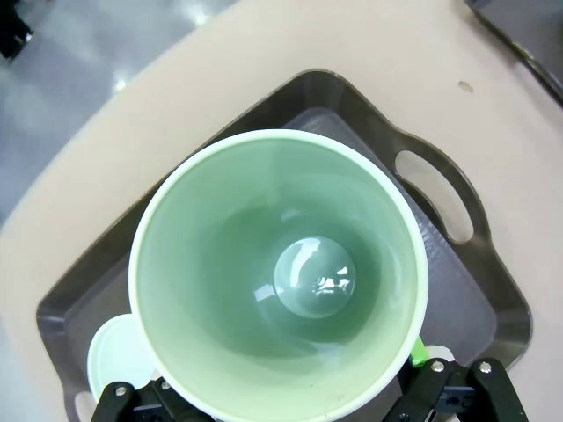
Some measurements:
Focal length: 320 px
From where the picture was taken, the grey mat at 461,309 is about 210 millimeters away.
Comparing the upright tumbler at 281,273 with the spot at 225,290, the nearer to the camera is the spot at 225,290.
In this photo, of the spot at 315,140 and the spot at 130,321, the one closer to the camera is the spot at 315,140.
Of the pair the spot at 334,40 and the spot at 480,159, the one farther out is the spot at 334,40.
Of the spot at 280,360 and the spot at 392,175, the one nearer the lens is the spot at 280,360.
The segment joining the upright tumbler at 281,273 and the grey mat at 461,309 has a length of 144 millimeters.
